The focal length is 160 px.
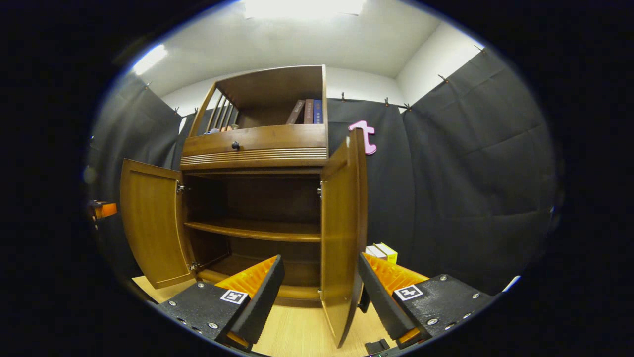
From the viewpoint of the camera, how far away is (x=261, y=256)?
727mm

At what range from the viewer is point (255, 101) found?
810 mm

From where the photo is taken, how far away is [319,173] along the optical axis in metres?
0.461

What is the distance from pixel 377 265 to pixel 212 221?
65.1 centimetres

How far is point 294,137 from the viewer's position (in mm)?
455

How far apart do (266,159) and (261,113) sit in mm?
644

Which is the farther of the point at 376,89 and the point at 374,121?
the point at 376,89

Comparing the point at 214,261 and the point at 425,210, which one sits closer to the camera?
the point at 214,261

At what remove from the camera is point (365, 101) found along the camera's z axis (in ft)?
3.666

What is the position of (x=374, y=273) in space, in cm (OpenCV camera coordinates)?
(4.3, 8.0, 9.7)

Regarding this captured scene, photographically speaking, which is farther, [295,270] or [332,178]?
[295,270]

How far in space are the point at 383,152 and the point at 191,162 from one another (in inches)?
43.07

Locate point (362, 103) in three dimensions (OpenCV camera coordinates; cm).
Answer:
(35.8, -72.7, 111.0)

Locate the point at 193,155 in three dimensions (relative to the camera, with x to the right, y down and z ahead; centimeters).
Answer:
(-45.5, -11.0, 43.8)

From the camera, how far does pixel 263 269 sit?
112 mm

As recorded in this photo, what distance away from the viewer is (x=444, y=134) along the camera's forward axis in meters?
0.722

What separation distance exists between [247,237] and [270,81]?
822 mm

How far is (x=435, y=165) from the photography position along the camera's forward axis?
0.822 metres

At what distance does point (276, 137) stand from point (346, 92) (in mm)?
1775

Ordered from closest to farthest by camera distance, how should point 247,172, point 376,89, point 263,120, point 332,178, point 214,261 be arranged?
point 332,178 → point 247,172 → point 214,261 → point 263,120 → point 376,89

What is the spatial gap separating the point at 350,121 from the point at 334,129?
0.154m

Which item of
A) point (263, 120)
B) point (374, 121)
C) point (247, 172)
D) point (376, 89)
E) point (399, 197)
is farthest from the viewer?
point (376, 89)

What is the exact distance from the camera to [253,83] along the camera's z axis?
2.117 ft
